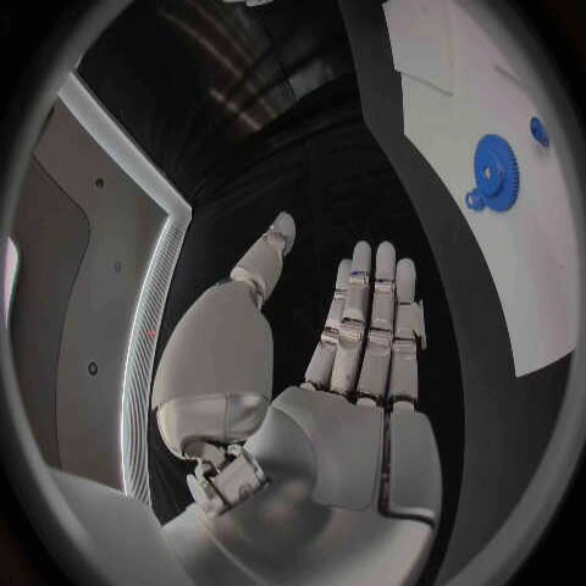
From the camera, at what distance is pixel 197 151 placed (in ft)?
3.564

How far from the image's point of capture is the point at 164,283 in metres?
1.456

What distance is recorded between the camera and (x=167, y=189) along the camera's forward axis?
4.361 feet

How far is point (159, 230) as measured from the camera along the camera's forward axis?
1370 mm

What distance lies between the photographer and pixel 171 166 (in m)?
1.162

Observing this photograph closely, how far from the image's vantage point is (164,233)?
140.9 cm

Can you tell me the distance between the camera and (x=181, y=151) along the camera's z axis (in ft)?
3.427

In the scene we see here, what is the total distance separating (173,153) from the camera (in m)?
1.038
